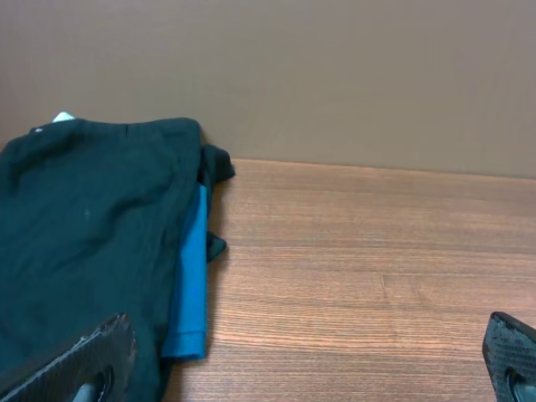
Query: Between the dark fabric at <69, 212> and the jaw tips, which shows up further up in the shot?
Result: the dark fabric at <69, 212>
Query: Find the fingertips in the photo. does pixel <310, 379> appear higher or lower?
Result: lower
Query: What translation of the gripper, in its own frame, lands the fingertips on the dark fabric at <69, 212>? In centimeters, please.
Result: left by 22.8 centimetres, down by 8.5 centimetres, forward by 22.7 centimetres
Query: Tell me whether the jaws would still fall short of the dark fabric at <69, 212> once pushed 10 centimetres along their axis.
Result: yes
